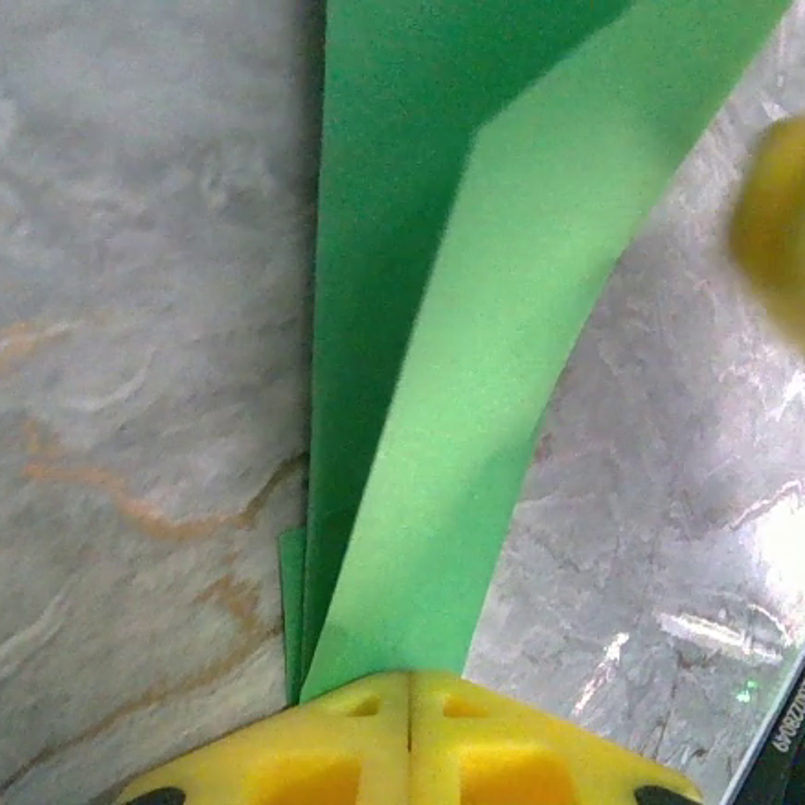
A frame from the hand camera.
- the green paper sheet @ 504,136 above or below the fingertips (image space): Above.
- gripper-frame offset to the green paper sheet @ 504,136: 1.0 cm right, 6.8 cm up, 1.1 cm forward.
